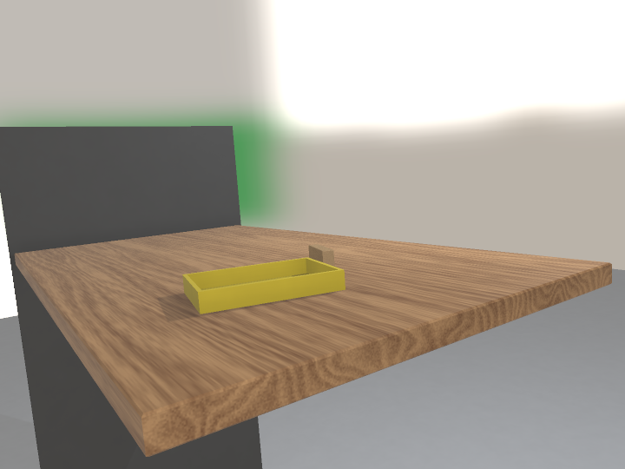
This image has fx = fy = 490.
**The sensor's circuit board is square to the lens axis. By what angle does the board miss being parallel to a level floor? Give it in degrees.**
About 83 degrees

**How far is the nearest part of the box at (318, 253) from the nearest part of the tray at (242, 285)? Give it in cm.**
About 2.6 cm

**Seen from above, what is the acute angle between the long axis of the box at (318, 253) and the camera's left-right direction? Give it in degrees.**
About 74 degrees

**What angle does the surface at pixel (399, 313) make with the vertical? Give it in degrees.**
About 90 degrees

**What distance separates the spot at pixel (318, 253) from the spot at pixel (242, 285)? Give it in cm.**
About 21.4 cm

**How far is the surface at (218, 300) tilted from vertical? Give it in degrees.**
About 0 degrees

